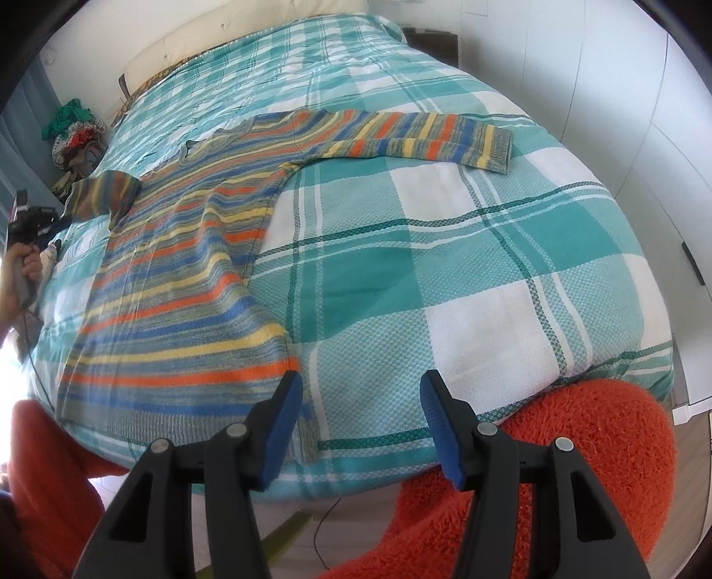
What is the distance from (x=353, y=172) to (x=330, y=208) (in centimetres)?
5.8

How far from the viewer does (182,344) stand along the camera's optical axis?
19.8 centimetres

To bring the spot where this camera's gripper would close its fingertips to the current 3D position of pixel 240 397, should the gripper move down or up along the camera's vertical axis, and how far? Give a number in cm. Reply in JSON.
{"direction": "down", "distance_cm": 2.6}

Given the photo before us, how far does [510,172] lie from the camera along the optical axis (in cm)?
22.4

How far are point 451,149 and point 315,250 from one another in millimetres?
189

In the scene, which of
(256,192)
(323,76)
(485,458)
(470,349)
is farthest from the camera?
(323,76)

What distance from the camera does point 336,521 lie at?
0.47m

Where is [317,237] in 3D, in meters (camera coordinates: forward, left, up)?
(0.228, 0.036, 0.058)

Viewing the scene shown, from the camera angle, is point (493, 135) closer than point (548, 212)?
No

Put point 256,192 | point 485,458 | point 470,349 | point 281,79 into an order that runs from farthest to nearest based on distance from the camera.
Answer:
point 281,79
point 256,192
point 470,349
point 485,458

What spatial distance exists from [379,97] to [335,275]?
0.35 meters

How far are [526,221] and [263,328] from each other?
0.741 ft

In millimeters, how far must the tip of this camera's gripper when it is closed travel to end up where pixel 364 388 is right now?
32

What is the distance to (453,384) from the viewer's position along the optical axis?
14.6 centimetres

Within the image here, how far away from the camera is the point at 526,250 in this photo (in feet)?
0.57

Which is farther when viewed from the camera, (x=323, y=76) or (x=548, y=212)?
(x=323, y=76)

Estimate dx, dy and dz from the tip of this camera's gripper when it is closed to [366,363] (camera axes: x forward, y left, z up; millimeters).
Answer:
(35, -3, 1)

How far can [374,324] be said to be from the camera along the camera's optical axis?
0.18 m

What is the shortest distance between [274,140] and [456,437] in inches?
16.53

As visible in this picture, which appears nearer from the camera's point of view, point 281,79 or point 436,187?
point 436,187

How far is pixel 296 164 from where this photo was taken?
11.55 inches

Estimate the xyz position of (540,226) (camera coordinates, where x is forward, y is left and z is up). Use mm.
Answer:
(181, -147, 64)

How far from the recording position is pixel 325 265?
212 mm

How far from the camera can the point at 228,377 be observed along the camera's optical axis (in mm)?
175

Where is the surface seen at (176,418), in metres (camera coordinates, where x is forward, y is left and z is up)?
(0.163, 0.142, -0.088)

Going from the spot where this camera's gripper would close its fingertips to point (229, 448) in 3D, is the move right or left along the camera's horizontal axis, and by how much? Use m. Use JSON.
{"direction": "left", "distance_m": 0.039}

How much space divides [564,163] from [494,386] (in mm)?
261
